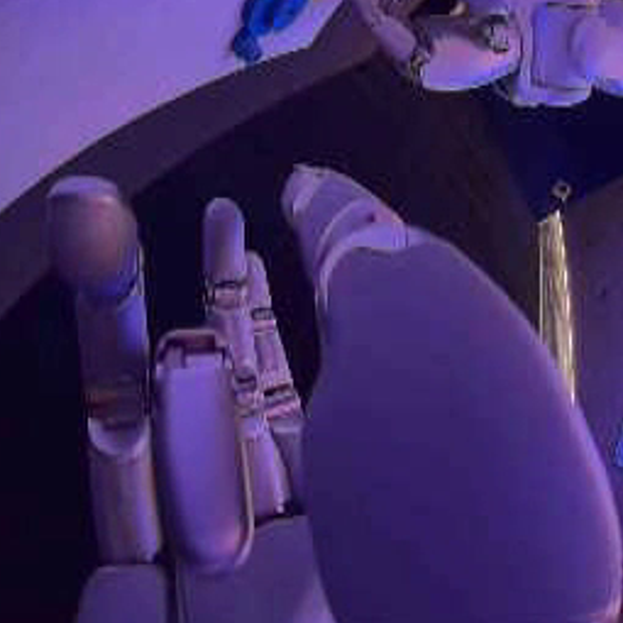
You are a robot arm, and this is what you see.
> Need the farther of the point at 118,108 and the point at 125,20 from the camera.
the point at 118,108
> Less than 0.09 m between the lens and the point at 108,52? Return a boolean.
false
> camera to the point at 103,123 distance pls
Give it in m.
0.171 m
